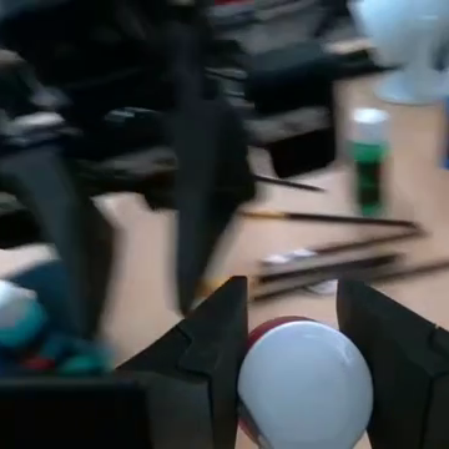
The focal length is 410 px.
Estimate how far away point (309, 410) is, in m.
0.077
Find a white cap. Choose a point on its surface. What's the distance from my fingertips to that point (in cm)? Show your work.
Where the fingertips would meet: at (295, 298), depth ≈ 11.0 cm
White cap: at (306, 382), depth ≈ 7.8 cm
Forward = object depth - fingertip depth = 7.8 - 11.0 = -3.2 cm
Right of the fingertips ≈ -0.1 cm
Down from the fingertips ≈ 1.1 cm
Distance = √(forward² + right² + down²) = √((-3.2)² + (-0.1)² + 1.1²) = 3.4 cm
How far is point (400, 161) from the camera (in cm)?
45.6
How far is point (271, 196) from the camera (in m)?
0.453
